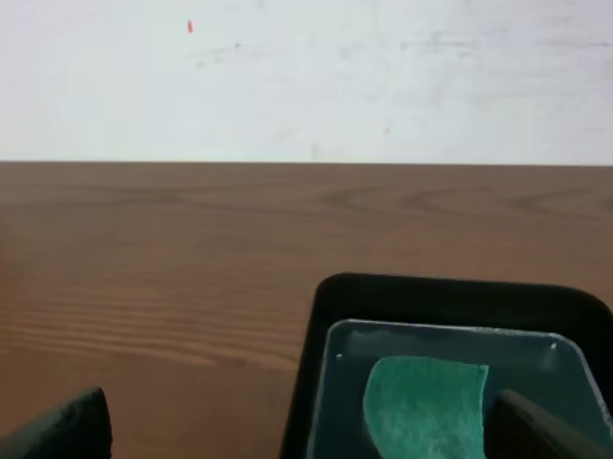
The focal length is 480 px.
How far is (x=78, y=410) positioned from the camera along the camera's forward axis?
8.1cm

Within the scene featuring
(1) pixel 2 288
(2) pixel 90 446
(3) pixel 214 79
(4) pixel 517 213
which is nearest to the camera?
(2) pixel 90 446

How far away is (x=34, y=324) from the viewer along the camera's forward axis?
36.5 centimetres

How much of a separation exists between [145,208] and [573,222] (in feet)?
1.436

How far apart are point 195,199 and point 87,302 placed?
7.32 inches

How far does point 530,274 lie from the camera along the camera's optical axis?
39.8 cm

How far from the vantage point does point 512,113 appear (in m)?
0.552

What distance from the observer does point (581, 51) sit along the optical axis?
1.691 ft

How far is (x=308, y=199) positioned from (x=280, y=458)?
0.338 metres

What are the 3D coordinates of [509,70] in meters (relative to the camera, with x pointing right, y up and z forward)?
(0.219, 0.172, 0.529)

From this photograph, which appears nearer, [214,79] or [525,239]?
[525,239]

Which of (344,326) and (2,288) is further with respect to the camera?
(2,288)

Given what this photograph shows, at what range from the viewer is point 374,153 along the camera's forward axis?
1.931 feet

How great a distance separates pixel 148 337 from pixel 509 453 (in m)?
0.305

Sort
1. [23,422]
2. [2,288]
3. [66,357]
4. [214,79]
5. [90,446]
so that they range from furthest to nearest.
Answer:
[214,79] → [2,288] → [66,357] → [23,422] → [90,446]

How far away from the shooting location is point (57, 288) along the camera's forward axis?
0.404 m

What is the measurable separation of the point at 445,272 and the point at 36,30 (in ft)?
1.741

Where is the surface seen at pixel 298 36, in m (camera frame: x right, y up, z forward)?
(-0.009, 0.208, 0.527)

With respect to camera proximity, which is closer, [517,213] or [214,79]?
[517,213]

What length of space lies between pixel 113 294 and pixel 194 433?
0.162 m

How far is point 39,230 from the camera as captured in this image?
0.492 m

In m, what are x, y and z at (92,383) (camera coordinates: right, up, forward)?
(-0.140, -0.102, 0.311)

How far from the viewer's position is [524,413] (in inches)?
3.22
